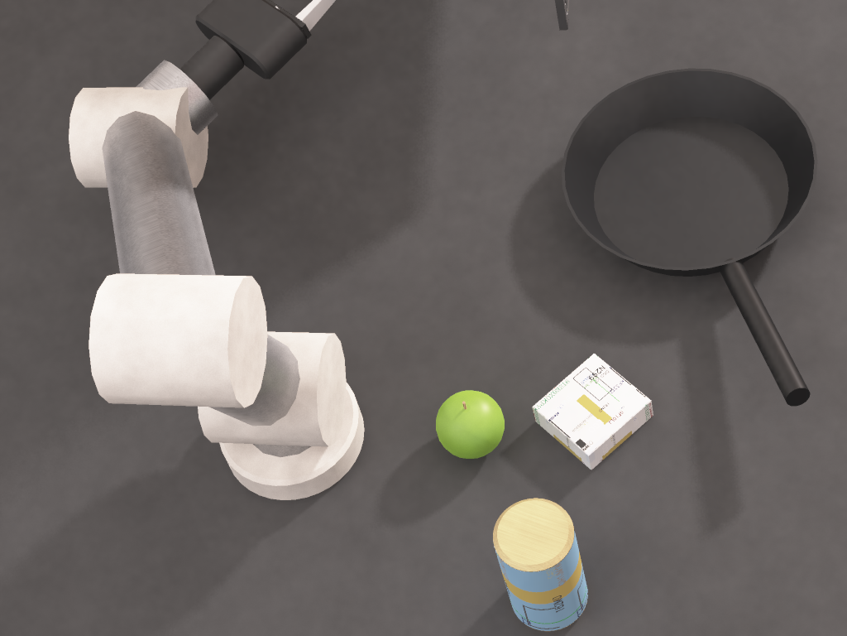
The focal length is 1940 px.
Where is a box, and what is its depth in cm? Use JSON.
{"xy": [592, 411], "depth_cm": 172.6}
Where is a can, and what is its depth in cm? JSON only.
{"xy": [541, 564], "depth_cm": 154.6}
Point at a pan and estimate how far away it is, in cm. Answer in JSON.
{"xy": [696, 185], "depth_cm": 187.3}
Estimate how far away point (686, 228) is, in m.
1.846
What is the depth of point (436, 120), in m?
1.977
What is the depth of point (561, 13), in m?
1.834
